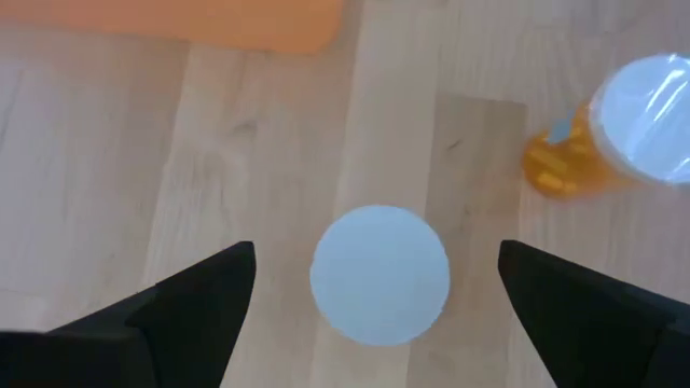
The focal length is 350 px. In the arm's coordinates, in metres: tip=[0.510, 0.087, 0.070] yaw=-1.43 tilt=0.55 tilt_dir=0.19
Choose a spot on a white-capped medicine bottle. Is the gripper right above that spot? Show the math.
White-capped medicine bottle: at (380, 274)
Where the gripper would land: (380, 258)
Error right in the image ≈ 0.000 m
Error up in the image ≈ -0.005 m
Image right, in the arm's axes = (cos(yaw), sin(yaw)) = (cos(-1.43), sin(-1.43)) = (0.140, -0.990)
Image up, in the arm's axes = (-sin(yaw), cos(yaw)) = (0.990, 0.140)
Move = error right * image right + error up * image up = 0.000 * (0.140, -0.990) + (-0.005) * (0.990, 0.140) = (-0.005, -0.001) m
New position = tip + move = (0.510, 0.087) + (-0.005, -0.001) = (0.505, 0.086) m
Length of the move = sqrt((-0.005)^2 + (-0.001)^2) = 0.005 m
Lined up (within 0.02 m)? 0.005 < 0.02, so yes
